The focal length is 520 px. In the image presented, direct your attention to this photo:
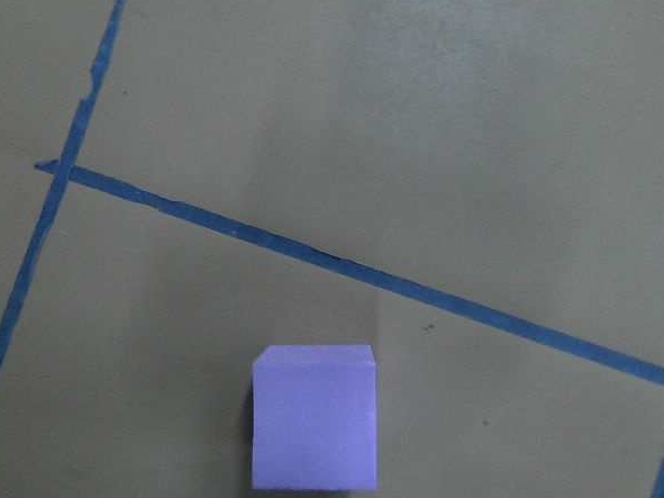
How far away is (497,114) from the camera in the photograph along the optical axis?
31.0 cm

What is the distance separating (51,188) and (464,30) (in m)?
0.268

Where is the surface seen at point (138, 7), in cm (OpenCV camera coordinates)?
(-11.8, -14.8, 31.6)

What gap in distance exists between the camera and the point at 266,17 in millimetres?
314

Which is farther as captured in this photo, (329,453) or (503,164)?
(503,164)

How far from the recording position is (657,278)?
12.03 inches

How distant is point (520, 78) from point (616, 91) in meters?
0.057

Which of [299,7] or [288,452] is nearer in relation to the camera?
[288,452]

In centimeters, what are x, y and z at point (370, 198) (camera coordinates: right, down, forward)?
(2.3, -3.0, 31.1)

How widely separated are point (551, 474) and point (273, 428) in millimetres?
173

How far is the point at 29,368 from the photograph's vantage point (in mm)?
314

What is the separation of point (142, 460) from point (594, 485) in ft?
0.877

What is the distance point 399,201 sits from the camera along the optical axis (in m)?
0.310

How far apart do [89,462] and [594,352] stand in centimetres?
30.7

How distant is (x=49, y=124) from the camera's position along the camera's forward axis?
0.316m

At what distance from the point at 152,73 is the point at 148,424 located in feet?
0.695

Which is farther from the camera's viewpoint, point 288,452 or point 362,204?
point 362,204

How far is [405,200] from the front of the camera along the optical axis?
0.310 m

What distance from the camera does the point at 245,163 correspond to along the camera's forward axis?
31.3 cm

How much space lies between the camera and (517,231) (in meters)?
0.308

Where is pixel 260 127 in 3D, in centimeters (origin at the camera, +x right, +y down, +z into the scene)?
(-4.3, -7.3, 31.3)
